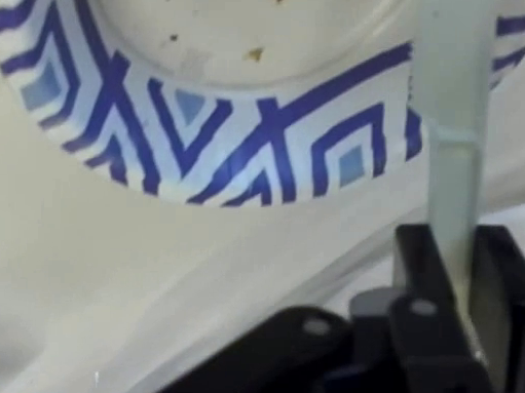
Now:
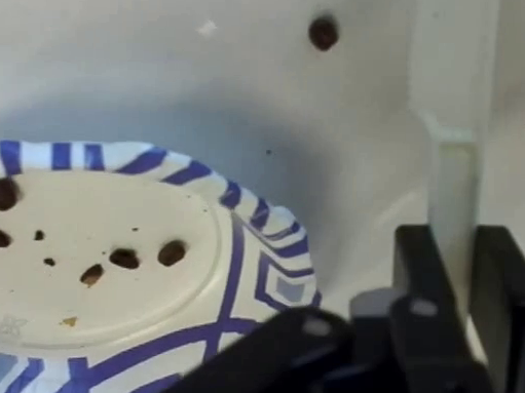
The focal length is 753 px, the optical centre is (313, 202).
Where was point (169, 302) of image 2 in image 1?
[366, 16]
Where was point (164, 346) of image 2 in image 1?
[358, 77]
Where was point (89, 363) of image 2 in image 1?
[279, 104]
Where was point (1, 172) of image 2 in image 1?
out of view
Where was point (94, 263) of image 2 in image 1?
out of view
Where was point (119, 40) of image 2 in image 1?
out of view
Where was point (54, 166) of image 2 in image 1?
out of view
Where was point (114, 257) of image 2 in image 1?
out of view
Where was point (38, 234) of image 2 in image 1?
out of view
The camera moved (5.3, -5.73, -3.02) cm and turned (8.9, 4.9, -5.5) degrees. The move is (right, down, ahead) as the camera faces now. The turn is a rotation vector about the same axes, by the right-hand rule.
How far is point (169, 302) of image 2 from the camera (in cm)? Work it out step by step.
Same point in image 1: (366, 16)
Lens distortion: small
Corrected for the turn = (366, 16) rotated by (-8.9, -4.9, 5.5) degrees = (313, 139)
Disparity in y = 139 − 302 = -163 px
Pixels from centre = 139 − 202 = -63 px
Depth = (focal length × move down − pixels from centre × move ahead) / disparity = (753 × (-5.73) − (-63) × (-3.02)) / (-163) = (-4314.69 − 190.26) / (-163) = -4504.95 / (-163) = 27.6 cm
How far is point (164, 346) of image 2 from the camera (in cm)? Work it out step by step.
Same point in image 1: (358, 77)
Lens distortion: small
Corrected for the turn = (358, 77) rotated by (-8.9, -4.9, 5.5) degrees = (299, 197)
Disparity in y = 197 − 346 = -149 px
Pixels from centre = 197 − 202 = -5 px
Depth = (focal length × move down − pixels from centre × move ahead) / disparity = (753 × (-5.73) − (-5) × (-3.02)) / (-149) = (-4314.69 − 15.1) / (-149) = -4329.79 / (-149) = 29.1 cm
